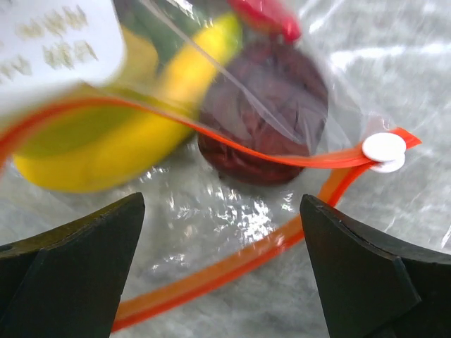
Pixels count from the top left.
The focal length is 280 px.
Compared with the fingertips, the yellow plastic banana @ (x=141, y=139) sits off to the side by 0.041 m to the left.
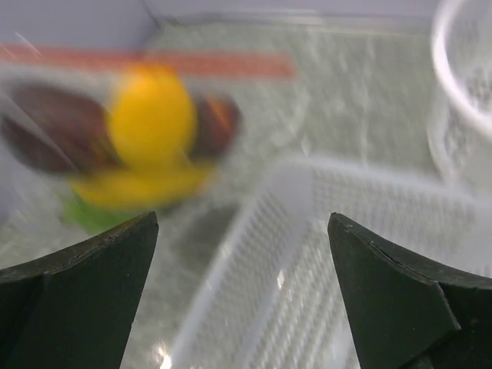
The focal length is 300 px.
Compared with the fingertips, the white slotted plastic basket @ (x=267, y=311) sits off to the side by 0.024 m to the right.
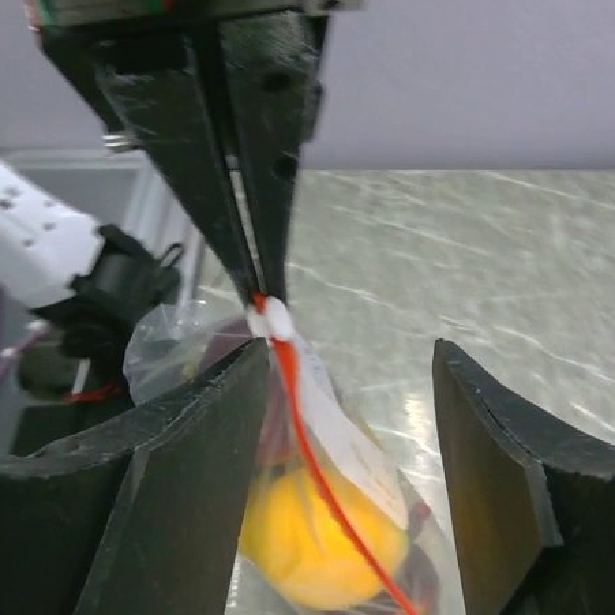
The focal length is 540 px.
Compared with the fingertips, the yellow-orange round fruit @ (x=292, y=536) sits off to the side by 0.029 m to the left.
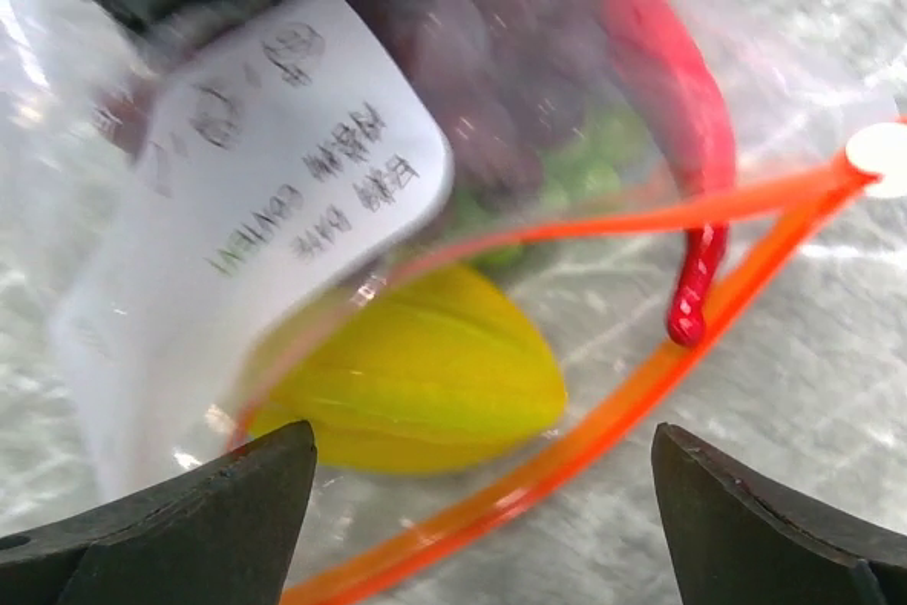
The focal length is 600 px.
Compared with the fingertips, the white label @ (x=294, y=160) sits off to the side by 0.038 m to the left.
